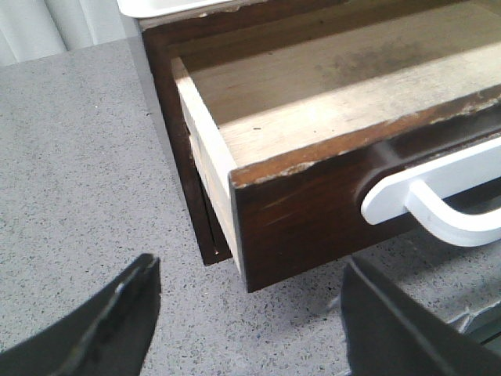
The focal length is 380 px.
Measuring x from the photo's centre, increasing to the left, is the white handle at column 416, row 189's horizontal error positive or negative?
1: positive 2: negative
2
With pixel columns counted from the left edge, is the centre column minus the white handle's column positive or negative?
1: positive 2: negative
2
